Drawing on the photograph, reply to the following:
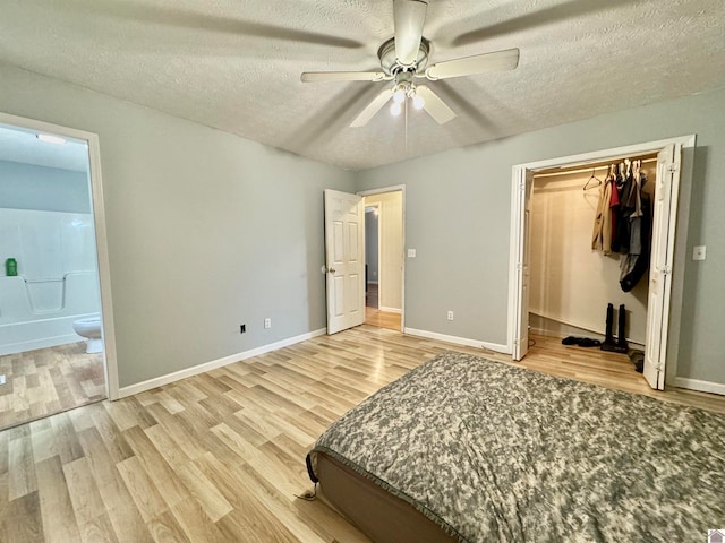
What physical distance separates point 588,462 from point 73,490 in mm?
2487

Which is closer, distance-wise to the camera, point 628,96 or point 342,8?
point 342,8

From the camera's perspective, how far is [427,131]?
115 inches

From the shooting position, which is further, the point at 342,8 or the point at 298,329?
the point at 298,329

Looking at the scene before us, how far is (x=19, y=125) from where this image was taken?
186cm

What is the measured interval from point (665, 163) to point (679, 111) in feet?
1.48

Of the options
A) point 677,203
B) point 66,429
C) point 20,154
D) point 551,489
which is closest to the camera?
point 551,489

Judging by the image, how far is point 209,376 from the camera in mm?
2719

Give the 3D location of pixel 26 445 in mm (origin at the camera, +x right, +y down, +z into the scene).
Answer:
(-2181, 1129, 1764)

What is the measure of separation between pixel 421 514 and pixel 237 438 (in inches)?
55.1

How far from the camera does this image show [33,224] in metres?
3.66

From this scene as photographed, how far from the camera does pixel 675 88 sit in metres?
2.14

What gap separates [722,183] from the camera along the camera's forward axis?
2.20 m

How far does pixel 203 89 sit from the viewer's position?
2111mm

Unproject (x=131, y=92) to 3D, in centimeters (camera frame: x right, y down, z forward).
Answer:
(-181, -141, 214)

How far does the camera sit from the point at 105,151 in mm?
2193

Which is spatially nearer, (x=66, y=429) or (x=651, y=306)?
(x=66, y=429)

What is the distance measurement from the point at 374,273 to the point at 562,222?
219 inches

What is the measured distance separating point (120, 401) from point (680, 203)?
5044 millimetres

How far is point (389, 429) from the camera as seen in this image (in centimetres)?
128

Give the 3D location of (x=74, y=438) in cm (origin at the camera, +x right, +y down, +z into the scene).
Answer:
(-195, 113, 184)

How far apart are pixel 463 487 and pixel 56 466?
2.29 m

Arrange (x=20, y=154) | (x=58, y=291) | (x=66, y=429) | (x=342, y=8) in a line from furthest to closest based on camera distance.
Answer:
(x=58, y=291), (x=20, y=154), (x=66, y=429), (x=342, y=8)
